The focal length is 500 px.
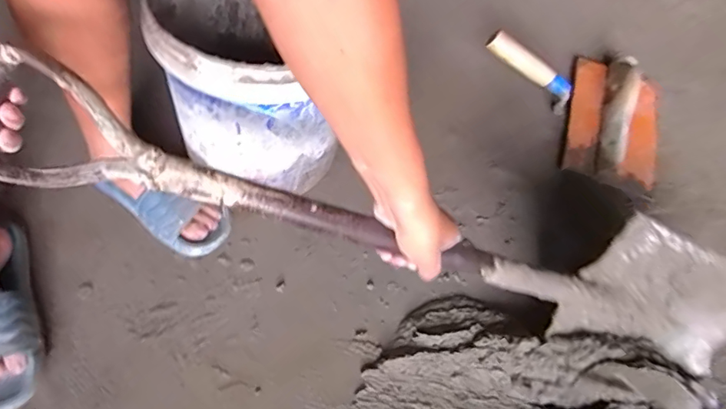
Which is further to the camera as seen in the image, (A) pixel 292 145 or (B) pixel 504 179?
(B) pixel 504 179

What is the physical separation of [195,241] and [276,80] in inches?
11.61

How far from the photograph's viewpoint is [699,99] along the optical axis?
3.865 feet

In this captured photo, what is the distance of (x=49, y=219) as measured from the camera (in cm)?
68.8

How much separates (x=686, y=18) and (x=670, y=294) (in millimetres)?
944

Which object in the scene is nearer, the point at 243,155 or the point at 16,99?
the point at 16,99

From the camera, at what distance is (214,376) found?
2.116ft

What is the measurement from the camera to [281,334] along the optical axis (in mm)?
693

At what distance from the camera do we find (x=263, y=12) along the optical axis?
1.175 feet

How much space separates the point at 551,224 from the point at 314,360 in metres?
0.448

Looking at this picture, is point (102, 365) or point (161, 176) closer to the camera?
point (161, 176)

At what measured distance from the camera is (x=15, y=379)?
1.866ft

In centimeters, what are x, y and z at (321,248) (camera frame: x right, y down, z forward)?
(-6.8, 6.9, 77.5)

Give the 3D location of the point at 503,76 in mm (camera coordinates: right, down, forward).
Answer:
(313, -291, 1182)

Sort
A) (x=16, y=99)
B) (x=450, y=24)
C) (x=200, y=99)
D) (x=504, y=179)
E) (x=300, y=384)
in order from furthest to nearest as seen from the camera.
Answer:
(x=450, y=24), (x=504, y=179), (x=300, y=384), (x=200, y=99), (x=16, y=99)

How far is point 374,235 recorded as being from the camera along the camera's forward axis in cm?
54.3

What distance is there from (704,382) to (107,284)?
2.708 ft

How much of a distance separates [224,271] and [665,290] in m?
0.595

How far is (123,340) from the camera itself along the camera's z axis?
2.088 ft

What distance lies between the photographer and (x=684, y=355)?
2.394 feet

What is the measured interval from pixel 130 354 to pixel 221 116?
0.336 metres

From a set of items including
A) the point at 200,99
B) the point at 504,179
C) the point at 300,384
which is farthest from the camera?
the point at 504,179

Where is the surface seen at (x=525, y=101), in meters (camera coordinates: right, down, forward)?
(0.347, -0.226, 1.140)
